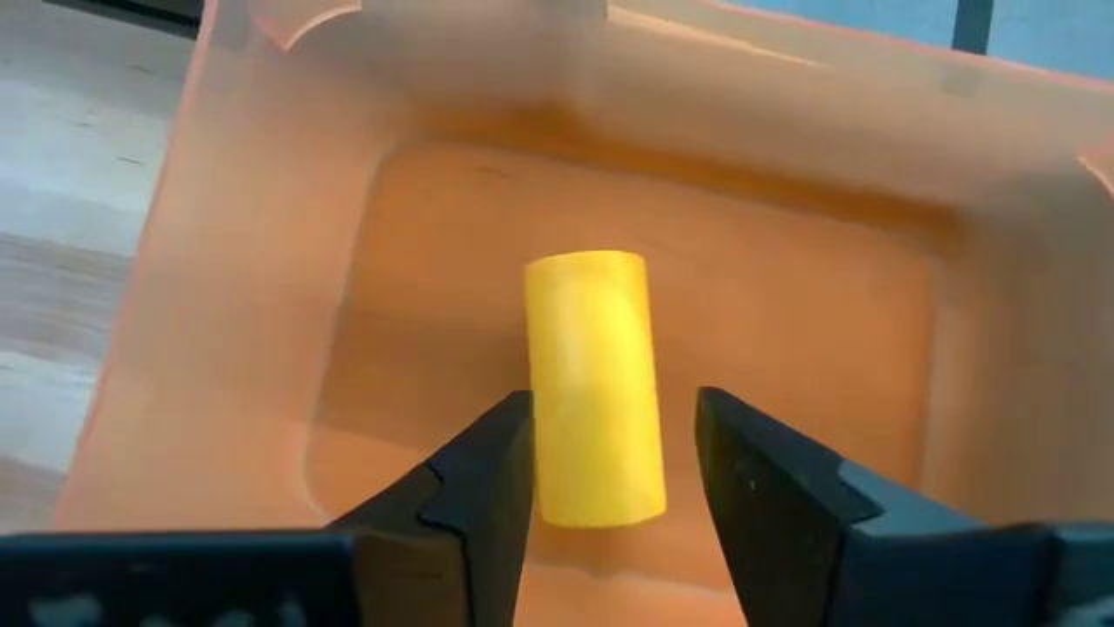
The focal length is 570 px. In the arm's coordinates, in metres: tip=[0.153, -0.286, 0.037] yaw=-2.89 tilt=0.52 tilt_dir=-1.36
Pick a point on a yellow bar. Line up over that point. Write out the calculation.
Yellow bar: at (596, 387)
Going straight down, the gripper lands at: (621, 412)
Offset right in the image ≈ -0.005 m
Offset up in the image ≈ 0.005 m
Image right, in the arm's axes = (cos(yaw), sin(yaw)) = (cos(-2.89), sin(-2.89)) = (-0.969, -0.249)
Image up, in the arm's axes = (-sin(yaw), cos(yaw)) = (0.249, -0.969)
Move = offset right × image right + offset up × image up = -0.005 × (-0.969, -0.249) + 0.005 × (0.249, -0.969) = (0.006, -0.004) m
Goal = tip + move = (0.153, -0.286) + (0.006, -0.004) = (0.159, -0.290) m
Length of the move = √(0.006² + (-0.004)²) = 0.007 m
Lined up before moving (within 0.02 m)? 0.007 < 0.02, so yes
